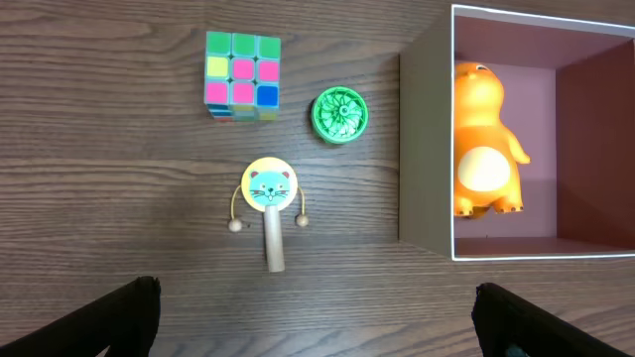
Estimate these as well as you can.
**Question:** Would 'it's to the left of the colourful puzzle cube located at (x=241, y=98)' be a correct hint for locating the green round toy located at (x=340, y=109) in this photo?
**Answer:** no

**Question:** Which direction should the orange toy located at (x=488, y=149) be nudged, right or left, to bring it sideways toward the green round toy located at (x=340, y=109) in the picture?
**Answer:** left

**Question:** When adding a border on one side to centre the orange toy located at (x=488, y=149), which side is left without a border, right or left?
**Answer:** left

